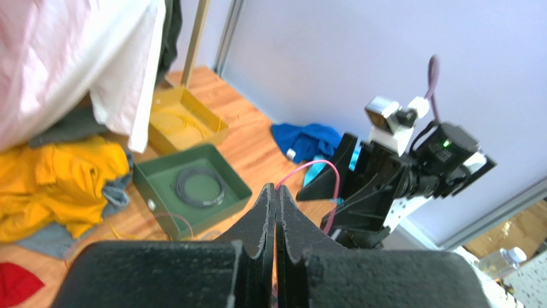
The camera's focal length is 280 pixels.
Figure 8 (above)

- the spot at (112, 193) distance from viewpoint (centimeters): 50.5
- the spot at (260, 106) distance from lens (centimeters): 107.0
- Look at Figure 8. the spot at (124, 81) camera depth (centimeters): 41.2
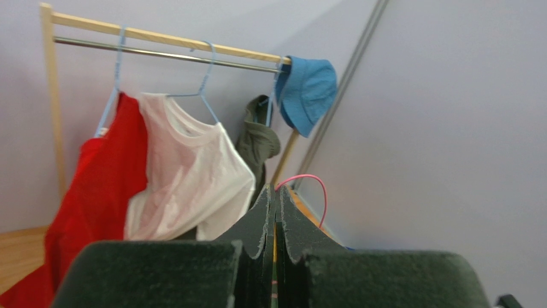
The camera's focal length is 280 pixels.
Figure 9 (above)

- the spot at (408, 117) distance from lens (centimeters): 88.0
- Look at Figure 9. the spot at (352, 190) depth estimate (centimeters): 106.7
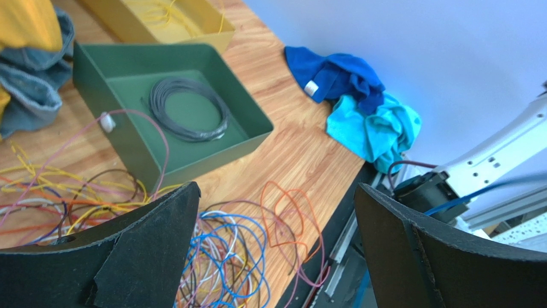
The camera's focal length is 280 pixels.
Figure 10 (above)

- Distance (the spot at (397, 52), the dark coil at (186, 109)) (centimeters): 51.6
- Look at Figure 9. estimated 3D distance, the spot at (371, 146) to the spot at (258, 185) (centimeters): 55.2
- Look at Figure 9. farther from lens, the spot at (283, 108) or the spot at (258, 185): spot at (283, 108)
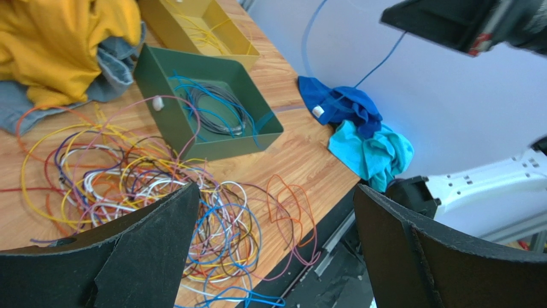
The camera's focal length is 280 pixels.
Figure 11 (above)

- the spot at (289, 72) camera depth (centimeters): 82.3
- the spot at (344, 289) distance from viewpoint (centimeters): 44.4
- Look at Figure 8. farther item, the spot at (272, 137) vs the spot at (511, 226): spot at (511, 226)
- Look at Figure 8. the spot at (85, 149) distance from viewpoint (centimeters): 47.8
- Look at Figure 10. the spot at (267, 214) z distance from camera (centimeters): 39.9
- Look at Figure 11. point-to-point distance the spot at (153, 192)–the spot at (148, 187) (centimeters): 0.8
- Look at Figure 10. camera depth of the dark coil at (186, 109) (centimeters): 42.1
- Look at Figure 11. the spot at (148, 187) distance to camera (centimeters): 31.9
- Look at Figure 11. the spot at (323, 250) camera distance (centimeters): 47.8
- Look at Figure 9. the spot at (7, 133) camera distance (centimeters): 58.5
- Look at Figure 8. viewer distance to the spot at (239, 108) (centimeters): 95.8
